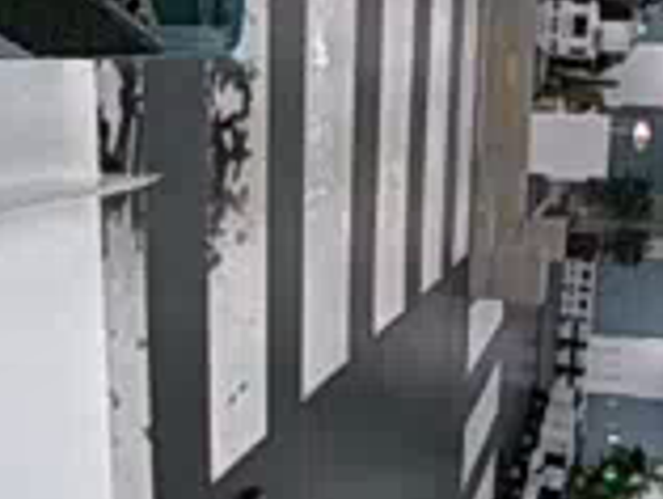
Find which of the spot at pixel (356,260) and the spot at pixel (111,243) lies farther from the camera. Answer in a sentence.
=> Between the spot at pixel (356,260) and the spot at pixel (111,243), the one lying at greater depth is the spot at pixel (356,260).
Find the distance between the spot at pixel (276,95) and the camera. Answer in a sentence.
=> Measured from the camera, the spot at pixel (276,95) is 291 centimetres away.
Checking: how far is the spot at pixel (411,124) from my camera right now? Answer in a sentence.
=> By my estimate, the spot at pixel (411,124) is 457 centimetres from the camera.
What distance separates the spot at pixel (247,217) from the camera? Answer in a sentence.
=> Along the camera's viewing axis, the spot at pixel (247,217) is 276 centimetres out.
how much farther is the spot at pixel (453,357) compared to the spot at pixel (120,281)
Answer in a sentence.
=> The spot at pixel (453,357) is farther from the camera than the spot at pixel (120,281) by 416 centimetres.
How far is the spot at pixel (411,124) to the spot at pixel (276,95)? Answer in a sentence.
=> The real-world distance between the spot at pixel (411,124) and the spot at pixel (276,95) is approximately 176 centimetres.
